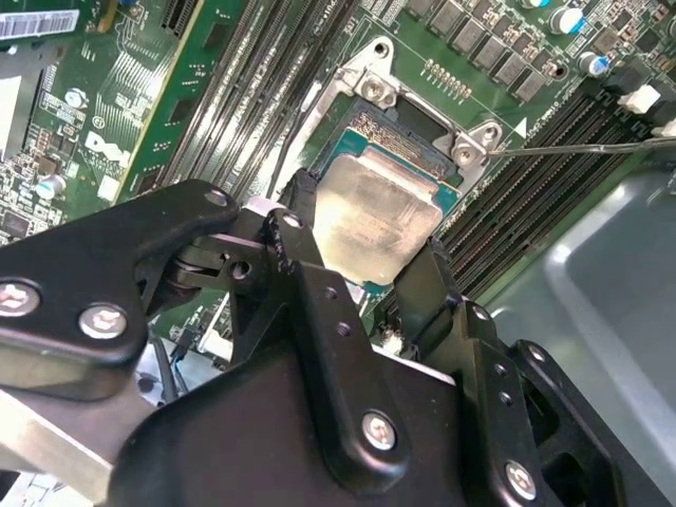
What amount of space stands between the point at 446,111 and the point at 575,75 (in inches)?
1.95

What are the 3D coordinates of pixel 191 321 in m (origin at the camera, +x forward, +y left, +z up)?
(0.232, 0.080, -0.039)

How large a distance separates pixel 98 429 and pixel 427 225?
0.368ft

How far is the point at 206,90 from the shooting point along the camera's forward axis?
16.2 centimetres

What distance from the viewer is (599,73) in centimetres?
15.1

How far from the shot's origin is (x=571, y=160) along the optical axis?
0.176m

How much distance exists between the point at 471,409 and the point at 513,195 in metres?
0.127

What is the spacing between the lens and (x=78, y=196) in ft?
0.634

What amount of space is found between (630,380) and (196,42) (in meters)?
0.182

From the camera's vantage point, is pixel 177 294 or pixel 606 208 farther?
pixel 606 208

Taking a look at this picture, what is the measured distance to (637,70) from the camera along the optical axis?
5.64 inches

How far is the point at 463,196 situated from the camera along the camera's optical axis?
0.187 metres

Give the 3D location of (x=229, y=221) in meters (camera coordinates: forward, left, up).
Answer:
(0.103, 0.026, 0.007)

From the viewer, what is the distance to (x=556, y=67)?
0.157 meters

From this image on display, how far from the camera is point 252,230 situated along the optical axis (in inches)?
4.37

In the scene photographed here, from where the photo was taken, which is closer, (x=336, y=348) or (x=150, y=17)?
(x=336, y=348)

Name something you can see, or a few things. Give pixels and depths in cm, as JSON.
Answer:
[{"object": "cpu", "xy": [375, 217], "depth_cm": 14.1}]

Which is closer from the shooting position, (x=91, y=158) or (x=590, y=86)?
(x=590, y=86)
